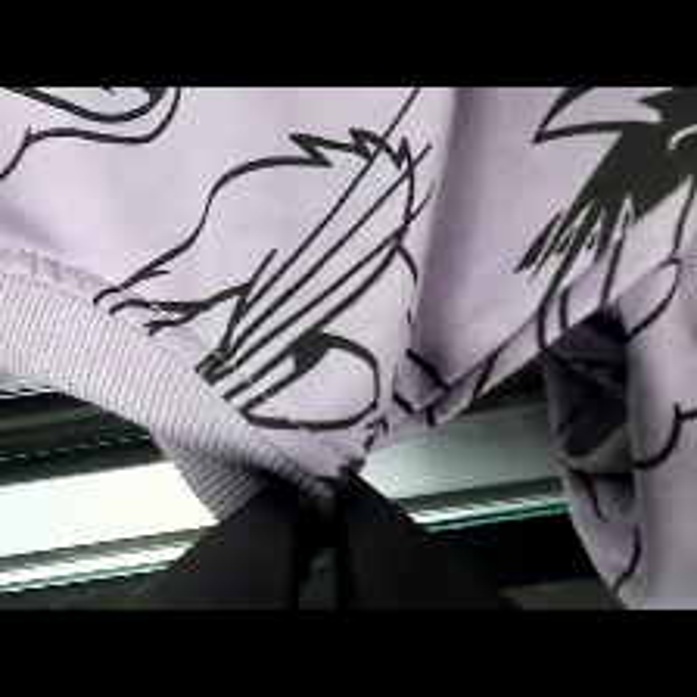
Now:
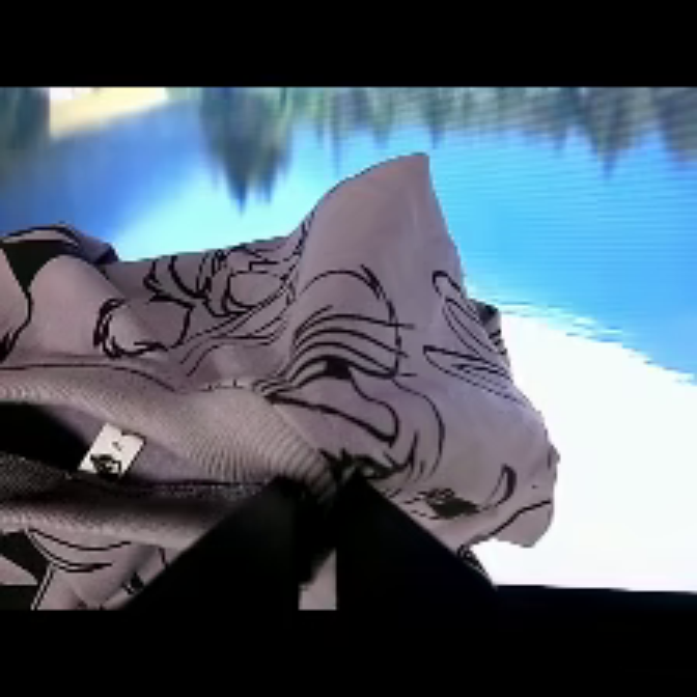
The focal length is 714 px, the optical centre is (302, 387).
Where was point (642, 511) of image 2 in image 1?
out of view
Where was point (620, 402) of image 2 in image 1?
out of view
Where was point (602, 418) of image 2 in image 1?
out of view
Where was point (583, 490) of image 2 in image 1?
out of view
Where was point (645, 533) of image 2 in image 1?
out of view
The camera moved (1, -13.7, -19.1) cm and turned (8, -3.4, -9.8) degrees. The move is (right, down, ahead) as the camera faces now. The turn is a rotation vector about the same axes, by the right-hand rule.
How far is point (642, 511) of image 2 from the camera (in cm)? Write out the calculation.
Same point in image 1: out of view, so can't triangulate
Depth ≈ 39.4 cm
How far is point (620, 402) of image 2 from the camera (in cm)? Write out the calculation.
Same point in image 1: out of view, so can't triangulate
Depth ≈ 38.4 cm
